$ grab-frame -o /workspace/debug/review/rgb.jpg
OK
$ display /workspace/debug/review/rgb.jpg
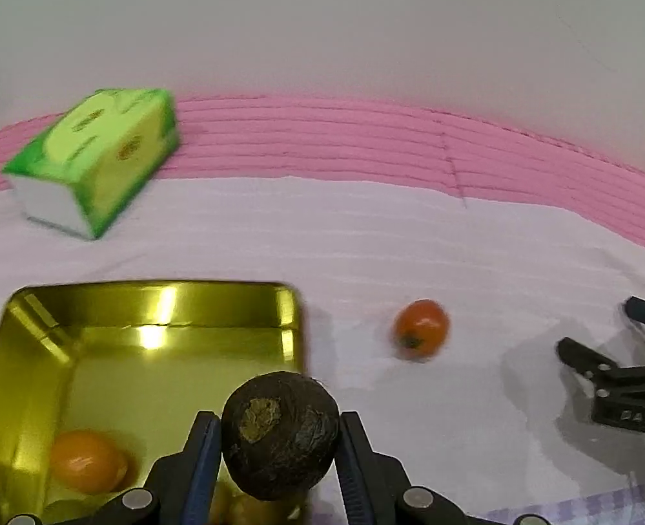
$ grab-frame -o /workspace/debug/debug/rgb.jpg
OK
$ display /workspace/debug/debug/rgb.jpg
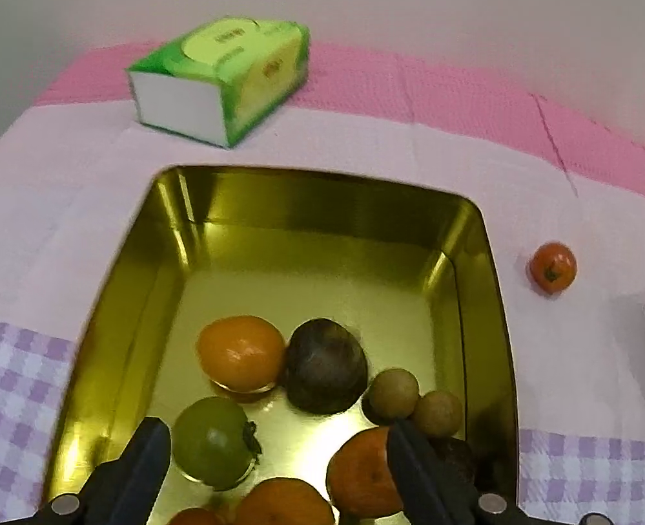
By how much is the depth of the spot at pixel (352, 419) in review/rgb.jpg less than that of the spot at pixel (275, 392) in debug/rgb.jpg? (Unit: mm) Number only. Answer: 73
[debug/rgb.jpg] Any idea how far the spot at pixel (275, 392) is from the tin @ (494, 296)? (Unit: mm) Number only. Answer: 112
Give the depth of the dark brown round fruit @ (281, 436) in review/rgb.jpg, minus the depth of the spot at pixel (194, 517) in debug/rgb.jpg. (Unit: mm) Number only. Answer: -22
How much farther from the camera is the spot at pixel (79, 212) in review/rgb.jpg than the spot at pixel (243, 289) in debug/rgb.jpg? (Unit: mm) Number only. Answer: 39
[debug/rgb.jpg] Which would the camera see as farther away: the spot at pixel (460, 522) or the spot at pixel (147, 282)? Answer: spot at pixel (147, 282)
